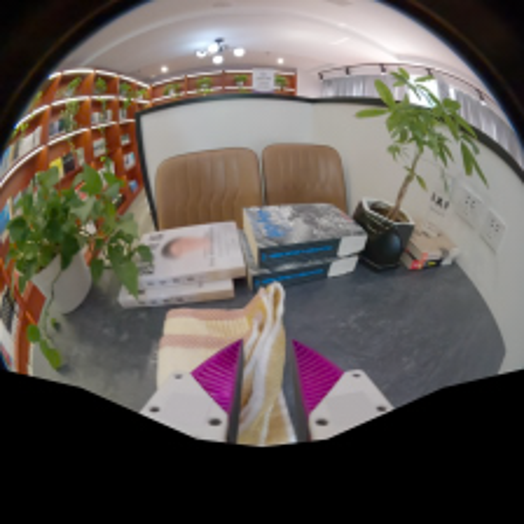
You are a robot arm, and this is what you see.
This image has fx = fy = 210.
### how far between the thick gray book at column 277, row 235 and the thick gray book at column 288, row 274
6.9 centimeters or so.

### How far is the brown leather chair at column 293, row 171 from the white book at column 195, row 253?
68.8 centimeters or so.

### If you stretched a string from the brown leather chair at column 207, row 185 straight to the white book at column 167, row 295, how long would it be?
Close to 54.0 centimeters.

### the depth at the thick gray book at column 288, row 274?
Close to 33.9 centimeters.

